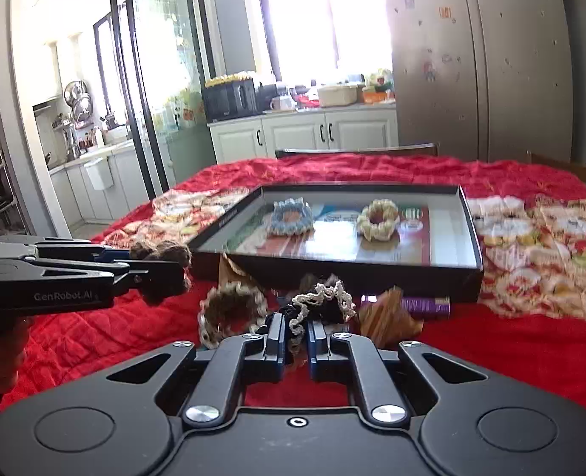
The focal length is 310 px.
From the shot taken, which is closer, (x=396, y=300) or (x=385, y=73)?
(x=396, y=300)

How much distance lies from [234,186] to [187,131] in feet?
5.840

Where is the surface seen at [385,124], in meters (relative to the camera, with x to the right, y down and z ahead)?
(0.542, -0.674, 1.739)

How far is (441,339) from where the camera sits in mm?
226

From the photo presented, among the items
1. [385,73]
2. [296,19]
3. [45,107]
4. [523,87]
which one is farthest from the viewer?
[45,107]

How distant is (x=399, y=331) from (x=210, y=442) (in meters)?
0.208

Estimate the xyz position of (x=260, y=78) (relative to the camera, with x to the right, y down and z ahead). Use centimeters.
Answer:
(-22.7, -111.8, 202.4)

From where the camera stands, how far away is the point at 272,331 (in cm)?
10.7

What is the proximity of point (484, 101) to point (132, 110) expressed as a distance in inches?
76.84

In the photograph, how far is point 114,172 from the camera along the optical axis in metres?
2.617

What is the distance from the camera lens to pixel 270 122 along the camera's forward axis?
2.016 metres

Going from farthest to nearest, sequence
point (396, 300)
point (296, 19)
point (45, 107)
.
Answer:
point (45, 107) > point (296, 19) > point (396, 300)

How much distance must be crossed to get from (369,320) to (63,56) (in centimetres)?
451.8

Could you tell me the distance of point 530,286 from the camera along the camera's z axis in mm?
249

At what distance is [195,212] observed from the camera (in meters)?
0.572

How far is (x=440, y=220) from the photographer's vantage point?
0.390 metres

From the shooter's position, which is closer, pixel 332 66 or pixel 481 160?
pixel 481 160

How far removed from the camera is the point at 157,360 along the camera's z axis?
0.253ft

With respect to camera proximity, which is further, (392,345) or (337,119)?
(337,119)

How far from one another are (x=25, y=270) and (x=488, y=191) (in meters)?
0.592

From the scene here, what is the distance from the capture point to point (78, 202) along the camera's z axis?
3.176 meters

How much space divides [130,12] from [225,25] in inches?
35.98

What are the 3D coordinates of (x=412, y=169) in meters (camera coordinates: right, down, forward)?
(0.243, -0.142, 0.607)
